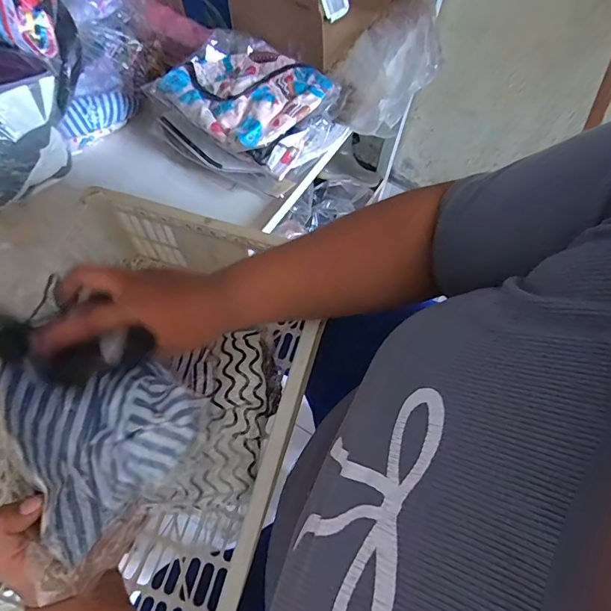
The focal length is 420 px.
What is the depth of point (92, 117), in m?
0.70
